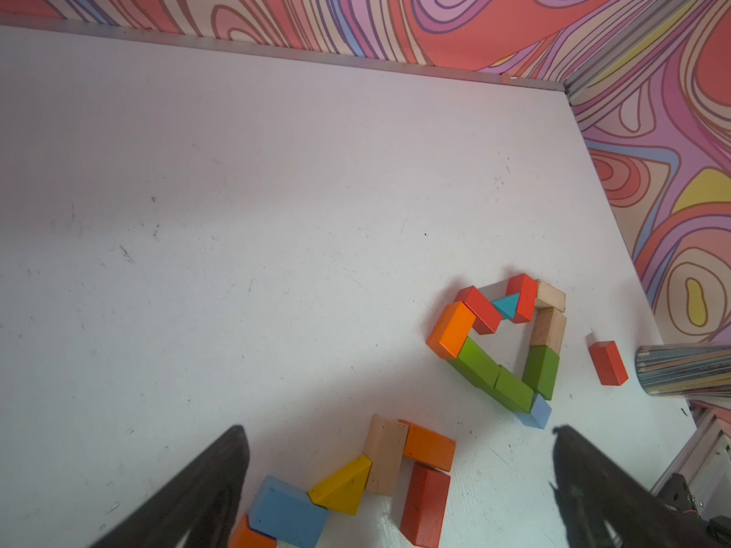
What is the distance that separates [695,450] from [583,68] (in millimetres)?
767

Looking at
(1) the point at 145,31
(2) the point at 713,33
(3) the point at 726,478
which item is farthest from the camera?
(3) the point at 726,478

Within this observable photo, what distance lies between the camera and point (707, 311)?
545 mm

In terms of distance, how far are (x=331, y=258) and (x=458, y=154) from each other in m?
0.27

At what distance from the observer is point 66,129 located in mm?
299

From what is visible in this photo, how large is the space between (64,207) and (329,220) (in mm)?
227

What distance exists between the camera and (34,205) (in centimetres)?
27.9

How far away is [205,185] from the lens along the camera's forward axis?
328mm

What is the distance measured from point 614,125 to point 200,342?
0.87 meters

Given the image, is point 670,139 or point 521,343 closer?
point 521,343

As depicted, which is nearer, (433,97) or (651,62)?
(433,97)

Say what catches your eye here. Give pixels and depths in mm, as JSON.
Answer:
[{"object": "part-built heart", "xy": [478, 366], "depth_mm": 358}, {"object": "counter", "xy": [193, 189], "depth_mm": 323}]

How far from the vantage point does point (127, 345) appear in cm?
27.7

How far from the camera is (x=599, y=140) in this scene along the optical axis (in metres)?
0.66

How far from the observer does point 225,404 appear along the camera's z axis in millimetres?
290

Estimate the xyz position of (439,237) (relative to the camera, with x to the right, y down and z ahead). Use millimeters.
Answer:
(106, -48, 419)

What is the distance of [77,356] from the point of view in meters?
0.27

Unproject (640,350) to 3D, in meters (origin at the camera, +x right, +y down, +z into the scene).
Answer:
(0.508, 0.133, 0.517)
